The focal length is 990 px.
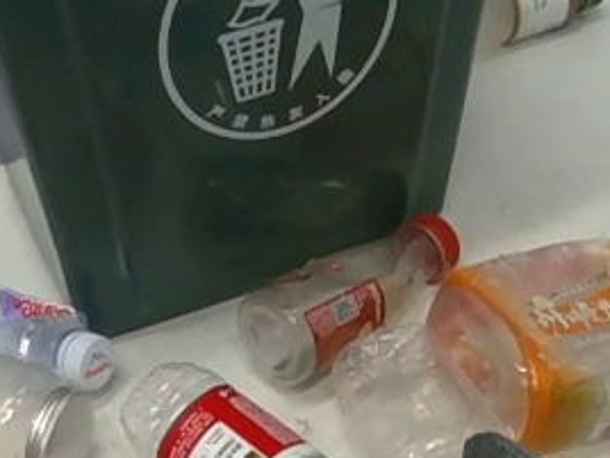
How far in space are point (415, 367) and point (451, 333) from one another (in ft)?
0.089

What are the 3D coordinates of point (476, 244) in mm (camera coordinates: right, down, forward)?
(111, 12, 664)

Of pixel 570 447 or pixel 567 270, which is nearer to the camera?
pixel 570 447

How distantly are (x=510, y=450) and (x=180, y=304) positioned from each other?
0.487 meters

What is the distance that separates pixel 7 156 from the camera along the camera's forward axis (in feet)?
2.139

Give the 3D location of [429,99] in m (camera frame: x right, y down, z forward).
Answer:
(0.070, -0.073, 0.591)

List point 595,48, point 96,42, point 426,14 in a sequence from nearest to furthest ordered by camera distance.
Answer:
point 96,42 < point 426,14 < point 595,48

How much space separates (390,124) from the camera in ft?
1.927

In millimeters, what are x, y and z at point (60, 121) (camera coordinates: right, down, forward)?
(-121, -52, 482)

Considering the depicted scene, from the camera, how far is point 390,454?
0.496 m

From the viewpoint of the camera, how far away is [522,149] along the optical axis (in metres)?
0.745

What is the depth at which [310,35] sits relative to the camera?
0.515m

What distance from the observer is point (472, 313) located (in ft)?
1.766

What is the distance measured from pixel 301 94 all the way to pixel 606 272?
7.89 inches

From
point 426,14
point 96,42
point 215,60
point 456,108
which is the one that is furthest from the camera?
point 456,108

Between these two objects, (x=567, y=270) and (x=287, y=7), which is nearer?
(x=287, y=7)

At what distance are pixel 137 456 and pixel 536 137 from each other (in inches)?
15.36

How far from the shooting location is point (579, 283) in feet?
1.875

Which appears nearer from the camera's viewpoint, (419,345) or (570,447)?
(570,447)

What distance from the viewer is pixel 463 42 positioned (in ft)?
1.903

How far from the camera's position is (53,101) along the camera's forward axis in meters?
0.473

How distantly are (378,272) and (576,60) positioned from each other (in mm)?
344

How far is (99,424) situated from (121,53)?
0.705ft
